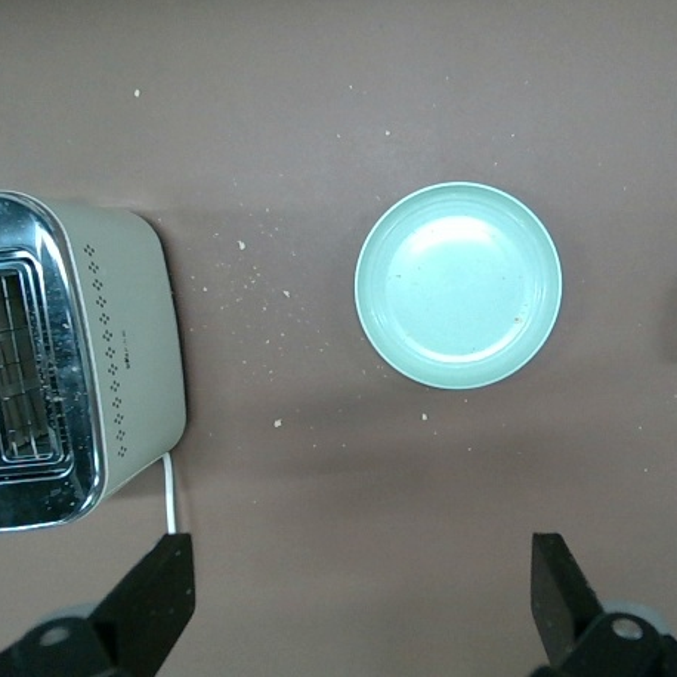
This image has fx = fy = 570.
Seen from the wrist camera, should the robot steer its gripper left or right to approach the toaster?
Left.
In a selfie-style mirrored version of this photo, is the blue plate @ (457, 286) on the right side?
No.
Would the toaster survive a crop that discards everything to the left of the gripper?
No.
